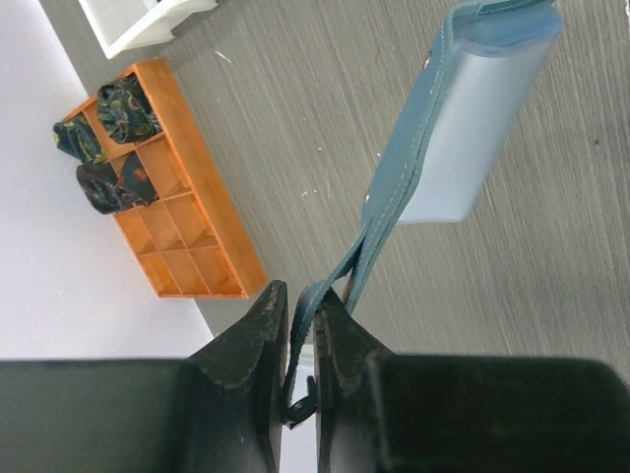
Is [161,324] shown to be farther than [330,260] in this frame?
Yes

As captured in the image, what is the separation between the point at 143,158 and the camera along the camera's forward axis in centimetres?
60.9

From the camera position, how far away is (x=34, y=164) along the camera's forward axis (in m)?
0.654

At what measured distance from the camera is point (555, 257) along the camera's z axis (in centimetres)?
39.3

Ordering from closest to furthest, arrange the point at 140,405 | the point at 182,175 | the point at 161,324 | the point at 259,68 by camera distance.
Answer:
the point at 140,405, the point at 259,68, the point at 182,175, the point at 161,324

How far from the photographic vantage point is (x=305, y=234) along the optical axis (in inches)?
22.02

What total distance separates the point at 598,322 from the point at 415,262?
0.179 meters

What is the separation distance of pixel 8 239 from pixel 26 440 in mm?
736

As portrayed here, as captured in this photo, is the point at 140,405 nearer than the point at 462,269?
Yes

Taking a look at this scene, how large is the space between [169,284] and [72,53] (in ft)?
1.347

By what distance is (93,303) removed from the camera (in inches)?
27.73

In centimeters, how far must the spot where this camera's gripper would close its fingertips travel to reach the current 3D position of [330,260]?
41.0

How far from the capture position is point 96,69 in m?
0.650

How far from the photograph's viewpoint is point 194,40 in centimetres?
50.9

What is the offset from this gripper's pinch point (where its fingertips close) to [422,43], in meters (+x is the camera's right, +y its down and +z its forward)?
(0.099, -0.185, 0.220)

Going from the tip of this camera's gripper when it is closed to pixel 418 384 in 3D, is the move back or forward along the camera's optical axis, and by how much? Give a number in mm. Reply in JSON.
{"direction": "back", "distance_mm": 116}

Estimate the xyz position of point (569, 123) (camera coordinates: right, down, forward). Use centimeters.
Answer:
(20.0, -8.8, 33.7)

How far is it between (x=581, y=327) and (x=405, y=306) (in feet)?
0.602

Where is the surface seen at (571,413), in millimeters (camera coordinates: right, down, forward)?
(19, 13, 32)

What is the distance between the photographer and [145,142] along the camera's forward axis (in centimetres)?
58.6

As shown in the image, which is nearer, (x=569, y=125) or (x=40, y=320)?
(x=569, y=125)

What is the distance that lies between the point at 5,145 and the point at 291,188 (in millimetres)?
454

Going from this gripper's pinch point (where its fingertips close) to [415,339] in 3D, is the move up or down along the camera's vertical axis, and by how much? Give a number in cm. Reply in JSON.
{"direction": "down", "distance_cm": 11.1}

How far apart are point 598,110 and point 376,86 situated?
0.604 ft

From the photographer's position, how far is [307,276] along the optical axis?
597mm

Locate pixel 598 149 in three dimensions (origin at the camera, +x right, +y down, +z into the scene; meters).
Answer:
(0.221, -0.068, 0.334)

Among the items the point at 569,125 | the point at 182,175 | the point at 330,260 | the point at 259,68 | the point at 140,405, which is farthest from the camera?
the point at 182,175
